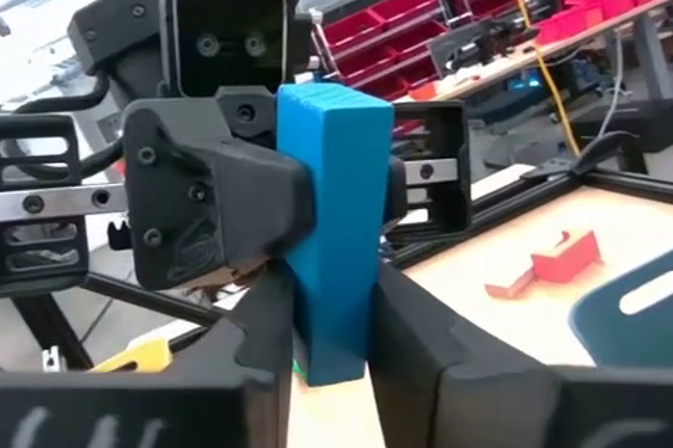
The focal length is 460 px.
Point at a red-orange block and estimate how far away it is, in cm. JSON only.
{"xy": [559, 261], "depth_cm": 42.8}
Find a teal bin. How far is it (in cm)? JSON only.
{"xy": [662, 336], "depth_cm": 29.3}
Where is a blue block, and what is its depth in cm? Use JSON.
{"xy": [335, 121], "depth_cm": 7.8}
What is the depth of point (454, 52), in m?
2.505
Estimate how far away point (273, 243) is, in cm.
9.2
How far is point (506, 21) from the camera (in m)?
2.465
